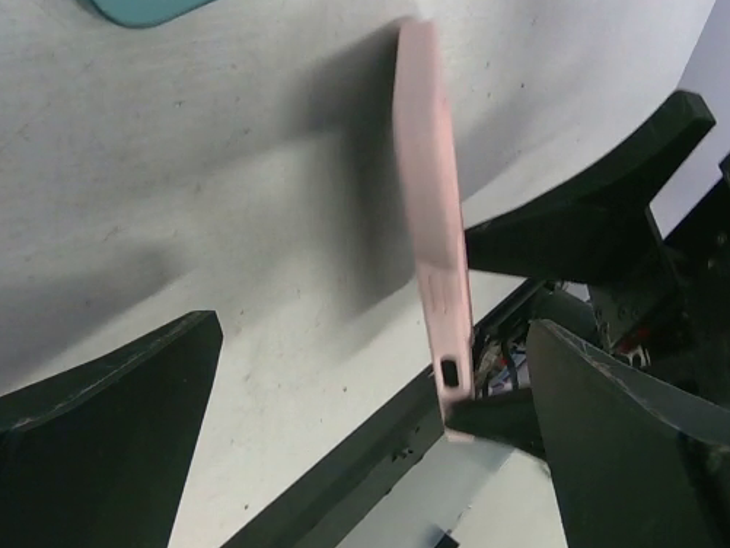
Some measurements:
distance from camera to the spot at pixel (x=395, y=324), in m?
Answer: 0.305
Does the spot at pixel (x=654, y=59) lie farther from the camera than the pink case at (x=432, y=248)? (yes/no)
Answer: Yes.
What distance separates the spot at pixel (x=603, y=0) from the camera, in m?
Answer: 0.309
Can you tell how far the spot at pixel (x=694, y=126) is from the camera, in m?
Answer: 0.205
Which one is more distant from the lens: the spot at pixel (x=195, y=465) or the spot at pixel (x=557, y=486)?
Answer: spot at pixel (x=195, y=465)
